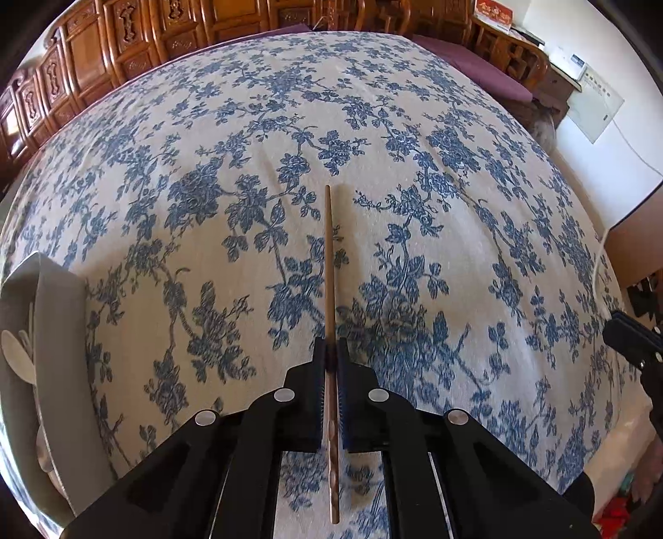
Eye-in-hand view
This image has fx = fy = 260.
How far does the point at [393, 214] lie from the point of view of this shot?
164 mm or so.

I want the depth gap: how far behind the point at [249, 274] is the point at [386, 80]?
Around 101 mm, I think.

How far away from the viewer does the point at [370, 342] sit?
It's 133 mm away.

Distance of the point at [463, 466] from the lens?
I'd say 46 mm.

Between the point at [194, 112] and the point at [505, 302], what's closest to the camera?
The point at [505, 302].

